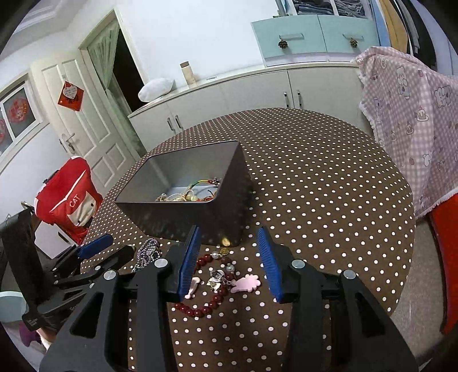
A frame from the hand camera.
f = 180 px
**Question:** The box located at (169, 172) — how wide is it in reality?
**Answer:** ~11.4 centimetres

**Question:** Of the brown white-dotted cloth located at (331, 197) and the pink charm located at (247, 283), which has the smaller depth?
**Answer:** the pink charm

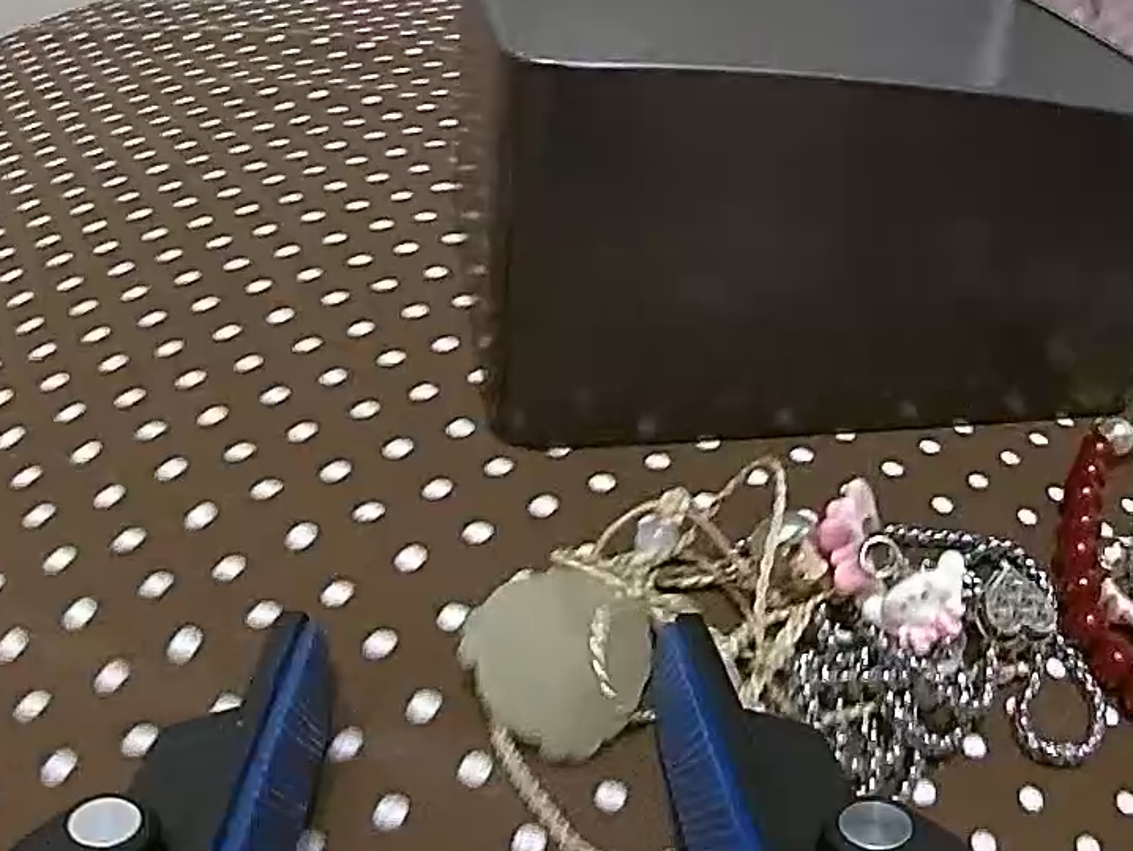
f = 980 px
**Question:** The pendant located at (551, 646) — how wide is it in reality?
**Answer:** ~2.6 centimetres

